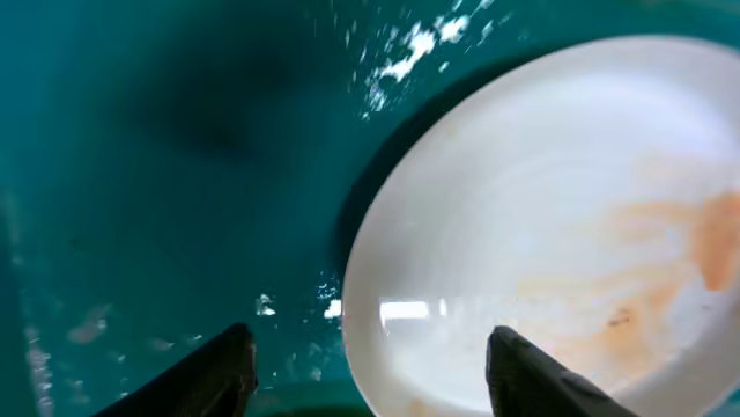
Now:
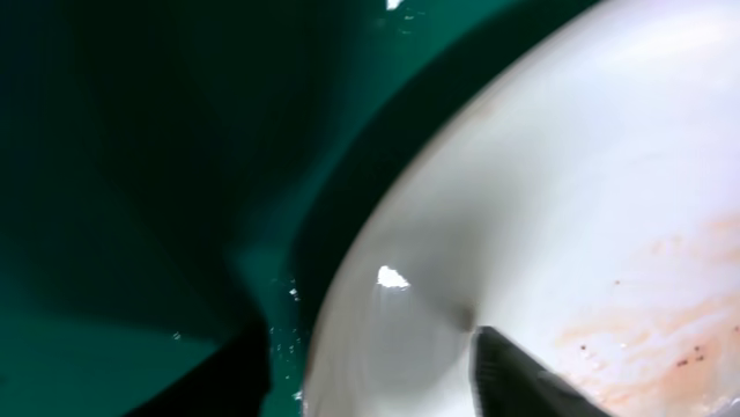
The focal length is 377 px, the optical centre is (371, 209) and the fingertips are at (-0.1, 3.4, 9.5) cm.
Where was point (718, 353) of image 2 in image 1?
[639, 317]
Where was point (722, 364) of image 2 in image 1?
[645, 326]
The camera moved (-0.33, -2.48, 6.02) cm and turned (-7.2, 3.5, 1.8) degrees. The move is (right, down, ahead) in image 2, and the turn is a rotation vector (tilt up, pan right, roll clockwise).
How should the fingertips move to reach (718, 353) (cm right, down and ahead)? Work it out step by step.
Match in image 1: (639, 317)
Lens distortion: small
With the camera's turn undone = (639, 317) rotated by (7.2, -3.5, -1.8) degrees = (602, 257)
Disparity in x = 602 - 718 = -116 px
Pixels from centre = 602 - 371 = 231 px
Depth = (focal length * move right - pixels from centre * move ahead) / disparity = (377 * (-0.33) - 231 * 6.02) / (-116) = (-124.41 - 1390.62) / (-116) = -1515.03 / (-116) = 13.1 cm
Right of the camera = (x - centre x) * depth / focal length = (718 - 371) * 13.1 / 377 = 12.1 cm
Down from the camera = (y - centre y) * depth / focal length = (353 - 209) * 13.1 / 377 = 5.0 cm
From the fingertips = (right, down, depth) - fingertips = (12.1, 5.0, 13.1) - (-0.1, 3.4, 9.5) = (12.2, 1.6, 3.6) cm
Between the fingers? no
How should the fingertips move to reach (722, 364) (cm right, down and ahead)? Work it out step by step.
Match in image 1: (645, 326)
Lens distortion: small
With the camera's turn undone = (645, 326) rotated by (7.2, -3.5, -1.8) degrees = (607, 265)
Disparity in x = 607 - 722 = -115 px
Pixels from centre = 607 - 371 = 236 px
Depth = (focal length * move right - pixels from centre * move ahead) / disparity = (377 * (-0.33) - 236 * 6.02) / (-115) = (-124.41 - 1420.72) / (-115) = -1545.13 / (-115) = 13.4 cm
Right of the camera: about 12.6 cm
Down from the camera: about 5.6 cm
From the fingertips = (right, down, depth) - fingertips = (12.6, 5.6, 13.4) - (-0.1, 3.4, 9.5) = (12.7, 2.2, 3.9) cm
Between the fingers? no
